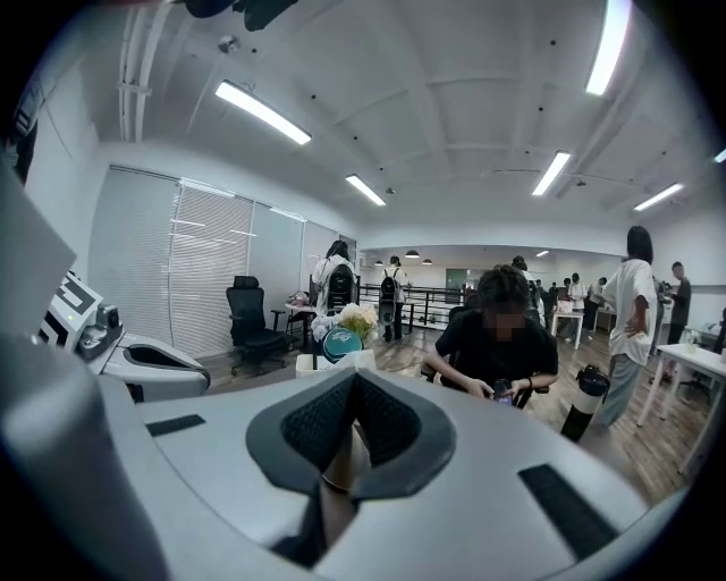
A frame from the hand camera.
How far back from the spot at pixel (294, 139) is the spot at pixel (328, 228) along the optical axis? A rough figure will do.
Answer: 2.2 m
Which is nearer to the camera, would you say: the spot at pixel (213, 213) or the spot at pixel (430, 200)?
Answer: the spot at pixel (213, 213)
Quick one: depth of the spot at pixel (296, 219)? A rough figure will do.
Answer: 3.2 m
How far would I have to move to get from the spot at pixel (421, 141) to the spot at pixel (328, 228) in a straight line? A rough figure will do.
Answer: 2.7 m
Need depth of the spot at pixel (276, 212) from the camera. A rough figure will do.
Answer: 2.8 m
